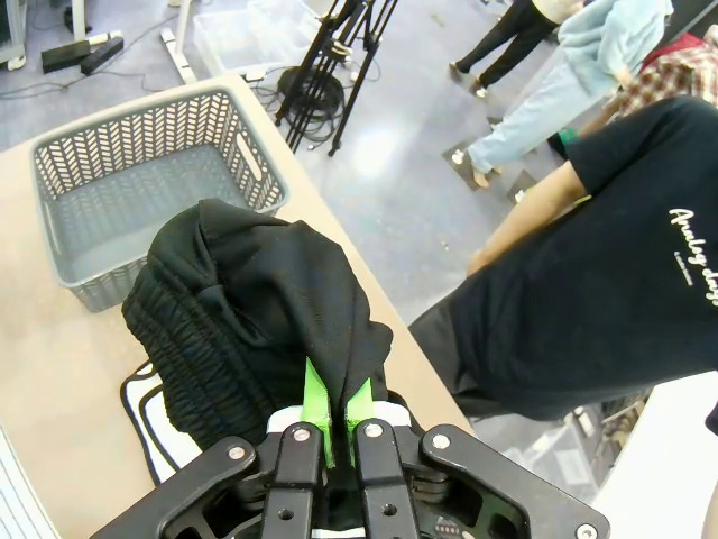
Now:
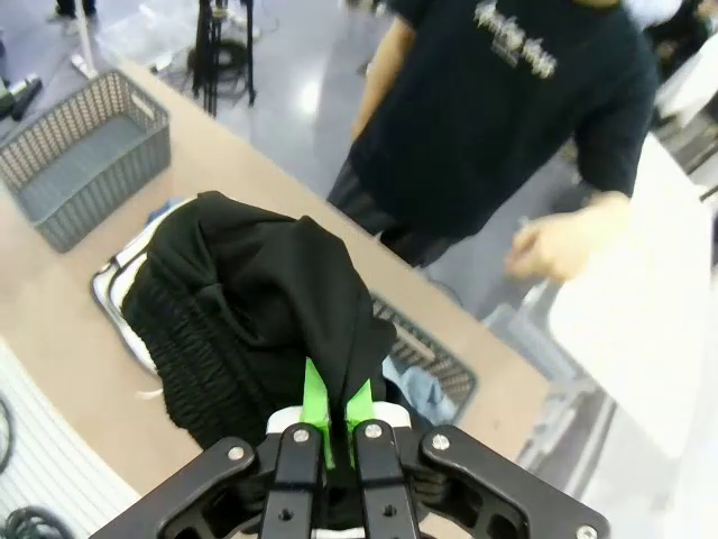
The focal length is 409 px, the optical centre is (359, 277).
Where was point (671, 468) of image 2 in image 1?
out of view
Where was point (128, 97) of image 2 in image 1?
[231, 133]
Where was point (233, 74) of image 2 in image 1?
[322, 114]
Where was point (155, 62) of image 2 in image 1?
[247, 70]
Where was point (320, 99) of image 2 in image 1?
[399, 172]
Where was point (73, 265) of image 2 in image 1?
[103, 333]
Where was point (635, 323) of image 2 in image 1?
[654, 520]
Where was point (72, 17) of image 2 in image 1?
out of view
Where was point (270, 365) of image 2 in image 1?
moved
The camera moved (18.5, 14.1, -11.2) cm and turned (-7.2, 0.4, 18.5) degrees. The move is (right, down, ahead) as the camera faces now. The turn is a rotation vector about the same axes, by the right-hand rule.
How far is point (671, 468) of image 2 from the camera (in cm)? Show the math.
Match in image 1: out of view, so can't triangulate
Depth by eye ≈ 116.0 cm
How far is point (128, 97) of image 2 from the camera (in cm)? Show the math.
Match in image 1: (231, 133)
Lens distortion: too large to triangulate
Depth by eye ≈ 65.5 cm
